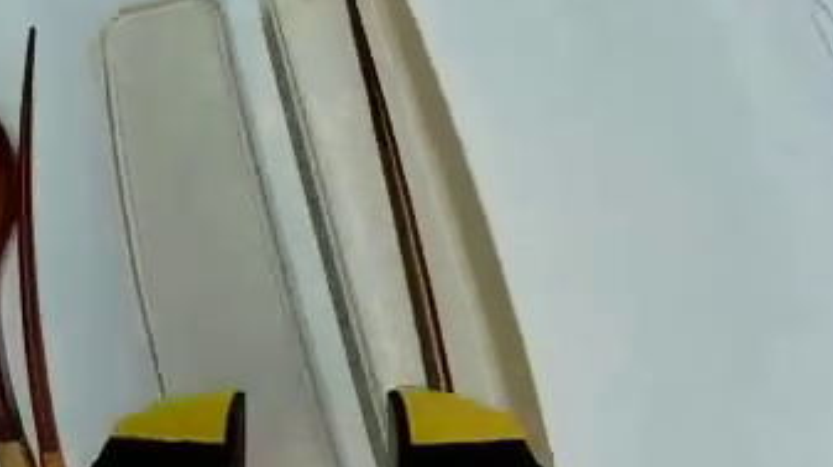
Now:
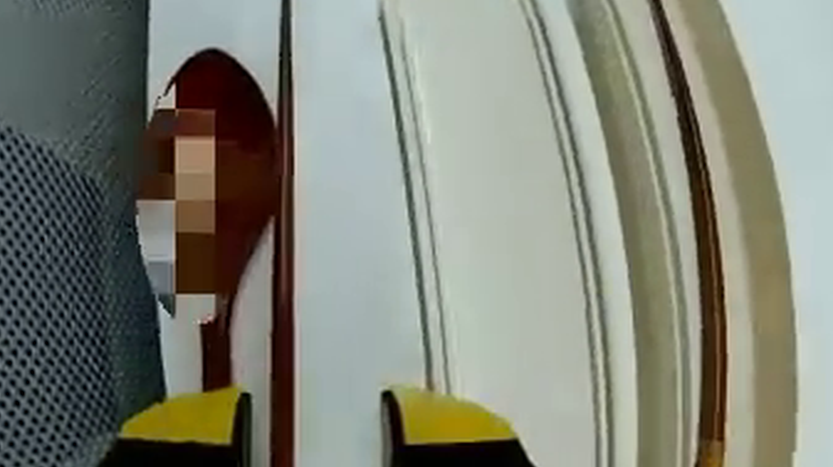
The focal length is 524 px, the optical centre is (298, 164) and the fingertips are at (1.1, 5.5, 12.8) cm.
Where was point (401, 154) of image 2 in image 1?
[110, 168]
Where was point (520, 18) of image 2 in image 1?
[211, 35]
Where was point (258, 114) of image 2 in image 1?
[2, 151]
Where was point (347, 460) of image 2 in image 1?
[84, 422]
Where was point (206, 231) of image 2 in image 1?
out of view
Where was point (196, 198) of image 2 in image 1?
out of view
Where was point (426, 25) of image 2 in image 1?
[132, 54]
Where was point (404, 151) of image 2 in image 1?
[111, 166]
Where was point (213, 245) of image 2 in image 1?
out of view
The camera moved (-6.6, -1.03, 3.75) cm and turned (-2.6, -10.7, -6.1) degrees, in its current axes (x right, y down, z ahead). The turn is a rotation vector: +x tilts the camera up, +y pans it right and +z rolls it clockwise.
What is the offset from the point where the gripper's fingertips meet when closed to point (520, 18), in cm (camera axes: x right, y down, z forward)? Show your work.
In image 1: (211, 35)
Lens distortion: too large to triangulate
Depth by eye: about 16.7 cm
Right of the camera: about 7.8 cm
Down from the camera: about -5.1 cm
From the fingertips = (right, down, depth) - fingertips = (7.8, -5.1, 16.7) - (1.1, 5.5, 12.8) = (6.7, -10.6, 3.9) cm
Between the fingers? no
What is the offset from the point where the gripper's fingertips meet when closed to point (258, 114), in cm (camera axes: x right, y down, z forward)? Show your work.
In image 1: (2, 151)
Lens distortion: too large to triangulate
Depth by eye: about 15.6 cm
Right of the camera = (x - centre x) * depth / focal length = (258 - 298) * 15.6 / 524 = -1.2 cm
Down from the camera = (y - centre y) * depth / focal length = (114 - 164) * 15.6 / 524 = -1.5 cm
From the fingertips = (right, down, depth) - fingertips = (-1.2, -1.5, 15.6) - (1.1, 5.5, 12.8) = (-2.3, -7.0, 2.8) cm
Between the fingers? no
